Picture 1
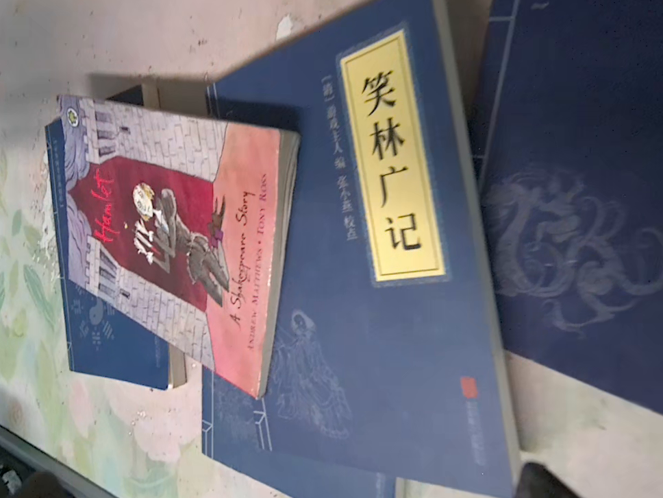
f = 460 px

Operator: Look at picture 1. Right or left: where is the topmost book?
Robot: left
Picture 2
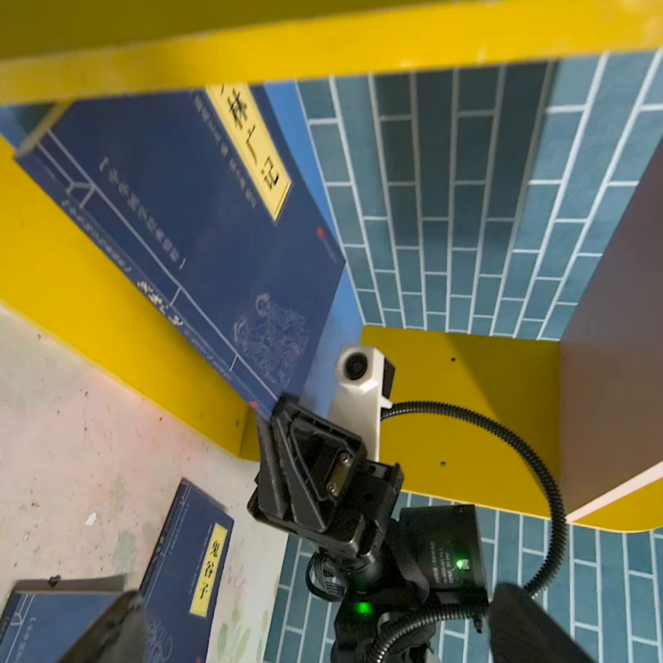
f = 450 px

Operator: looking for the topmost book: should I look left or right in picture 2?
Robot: left
